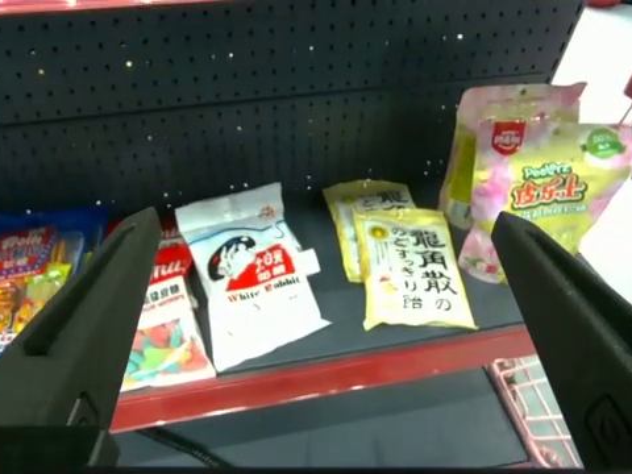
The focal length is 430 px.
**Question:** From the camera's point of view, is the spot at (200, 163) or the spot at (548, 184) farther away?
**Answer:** The spot at (200, 163) sits farther back.

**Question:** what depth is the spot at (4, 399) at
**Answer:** I'd estimate 6.7 cm.

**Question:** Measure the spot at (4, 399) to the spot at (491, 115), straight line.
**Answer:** Estimated: 56.9 cm.

